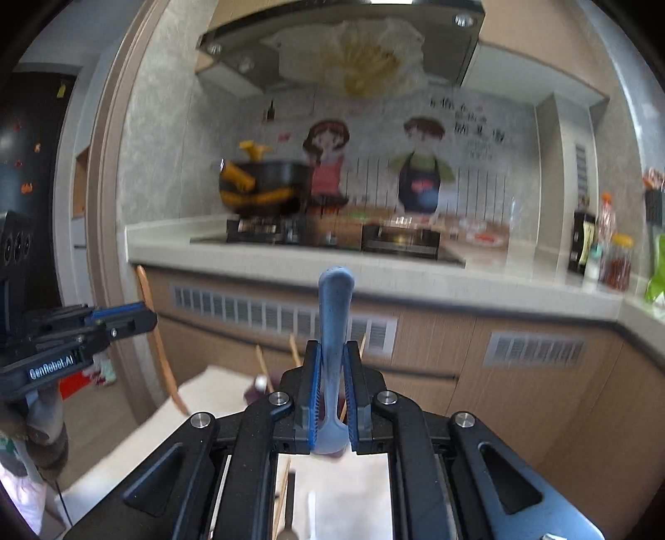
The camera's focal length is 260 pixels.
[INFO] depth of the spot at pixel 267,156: 103.1 centimeters
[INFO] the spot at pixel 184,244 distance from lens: 57.9 centimeters
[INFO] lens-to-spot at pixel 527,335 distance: 39.6 centimeters
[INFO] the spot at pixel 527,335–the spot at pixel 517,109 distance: 97.1 centimeters
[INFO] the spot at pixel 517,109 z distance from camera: 67.6 centimeters
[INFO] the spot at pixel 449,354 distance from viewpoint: 45.2 centimeters
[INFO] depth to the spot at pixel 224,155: 99.9 centimeters
